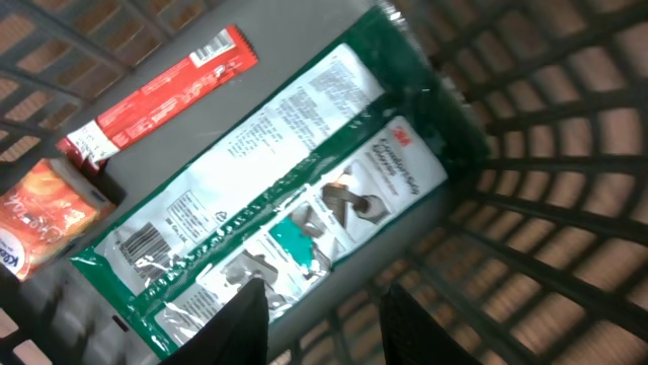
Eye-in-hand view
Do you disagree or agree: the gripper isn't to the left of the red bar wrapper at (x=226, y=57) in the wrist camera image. agree
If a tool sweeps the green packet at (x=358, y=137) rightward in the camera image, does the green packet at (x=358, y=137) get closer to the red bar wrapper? no
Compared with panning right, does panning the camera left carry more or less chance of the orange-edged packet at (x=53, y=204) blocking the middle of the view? more
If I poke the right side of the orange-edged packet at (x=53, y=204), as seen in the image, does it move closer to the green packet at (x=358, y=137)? no
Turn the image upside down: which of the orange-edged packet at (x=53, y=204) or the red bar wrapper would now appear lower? the red bar wrapper
